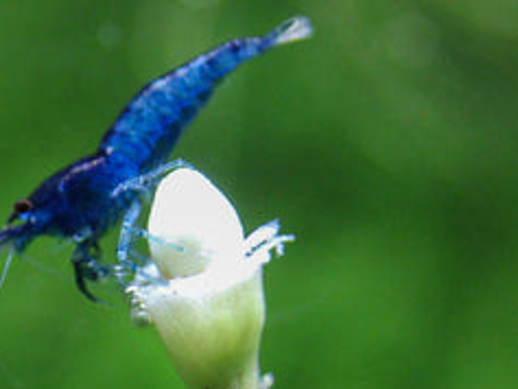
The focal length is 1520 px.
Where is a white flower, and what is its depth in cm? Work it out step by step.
Pixel: (204, 280)
Endpoints: (189, 169), (215, 385)
Apparent span = √((215 - 189)² + (385 - 169)²) = 218 px
Actual span ≈ 1.3 cm
Depth = focal length × actual span / apparent span = 1520 × 1.3 / 218 = 9.1 cm
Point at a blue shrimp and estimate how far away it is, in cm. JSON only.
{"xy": [125, 162], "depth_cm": 9.3}
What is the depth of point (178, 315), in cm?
8.9
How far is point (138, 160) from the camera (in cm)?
9.4
